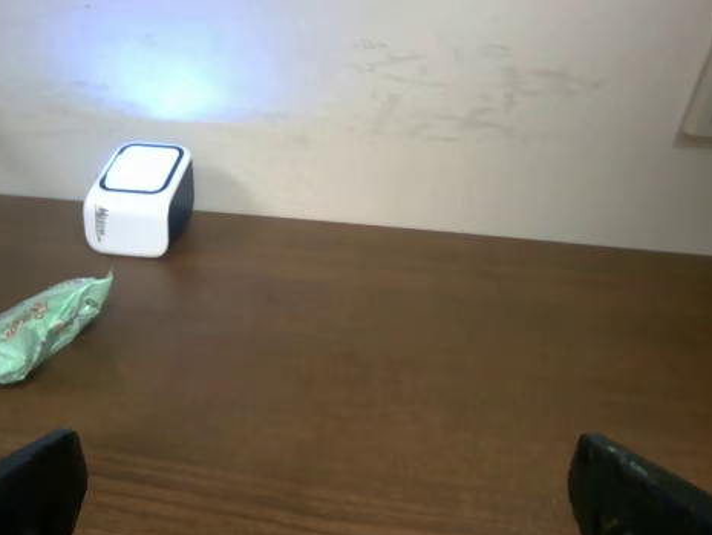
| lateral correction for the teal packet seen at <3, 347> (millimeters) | 215 left |
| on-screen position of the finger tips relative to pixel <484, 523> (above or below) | above |
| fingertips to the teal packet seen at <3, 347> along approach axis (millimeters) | 204 |
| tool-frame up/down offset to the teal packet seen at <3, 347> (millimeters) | 109 down |
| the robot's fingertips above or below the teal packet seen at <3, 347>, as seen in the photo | below |
